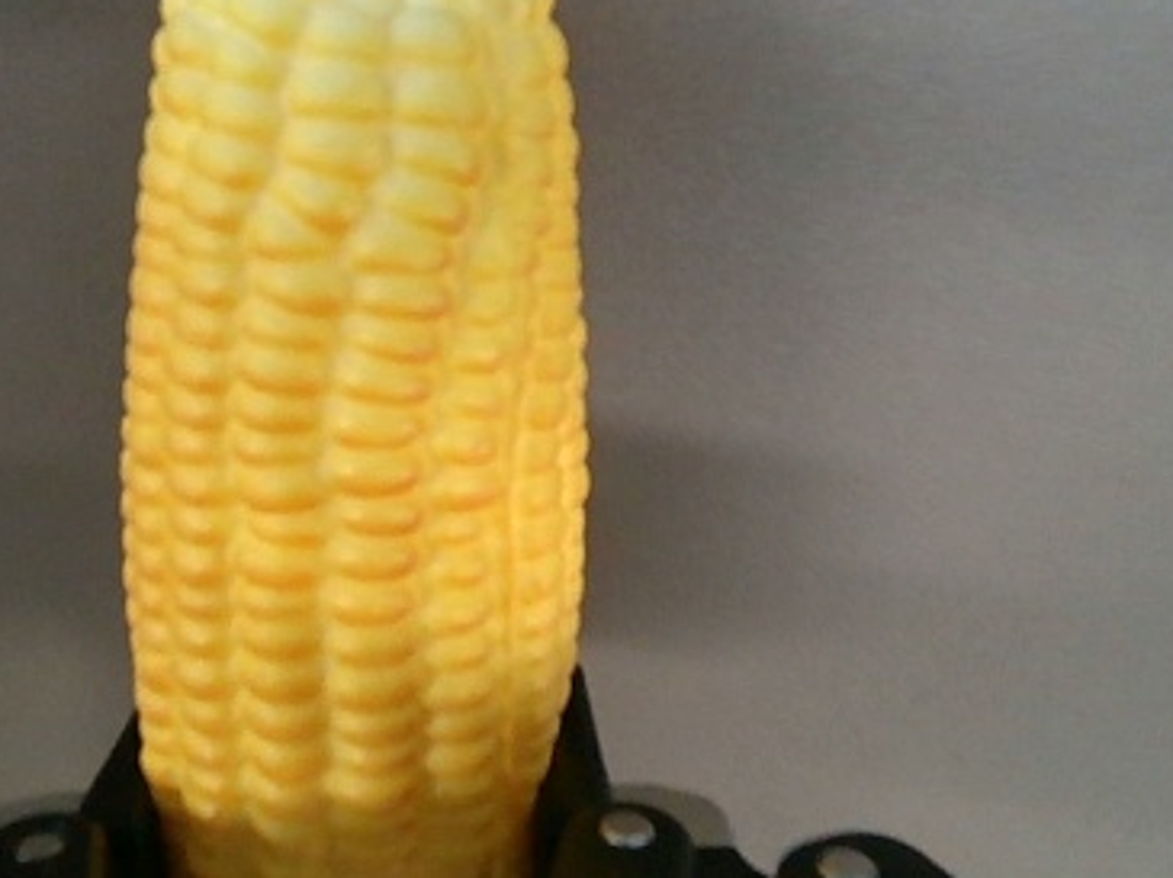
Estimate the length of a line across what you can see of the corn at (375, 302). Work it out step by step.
True size ≈ 4.1 cm
Endpoints: (133, 302), (580, 302)
Size in the image = 580 − 133 = 447 px
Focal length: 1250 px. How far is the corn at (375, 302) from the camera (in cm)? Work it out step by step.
Depth = focal length × true size ÷ size in the image = 1250 × 4.1 ÷ 447 = 11.5 cm
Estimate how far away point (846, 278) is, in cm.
15.4
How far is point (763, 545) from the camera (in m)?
0.171
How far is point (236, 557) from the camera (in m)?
0.113
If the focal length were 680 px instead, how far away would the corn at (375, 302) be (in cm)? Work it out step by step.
Depth = focal length × true size ÷ size in the image = 680 × 4.1 ÷ 447 = 6.2 cm
